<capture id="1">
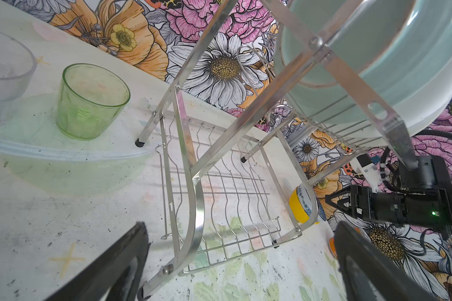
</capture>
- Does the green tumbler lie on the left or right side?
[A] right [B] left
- B
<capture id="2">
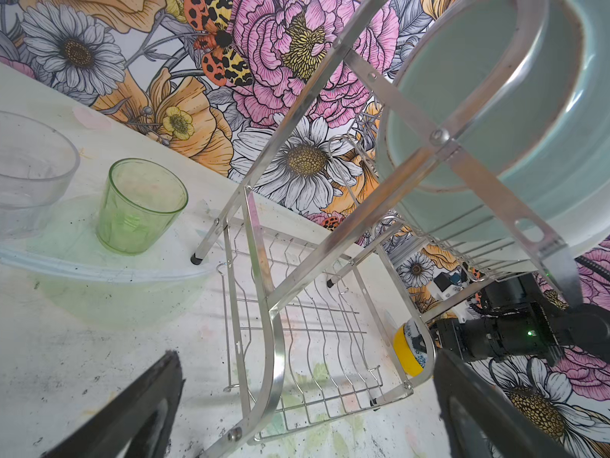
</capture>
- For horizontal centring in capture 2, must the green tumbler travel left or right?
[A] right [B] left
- A
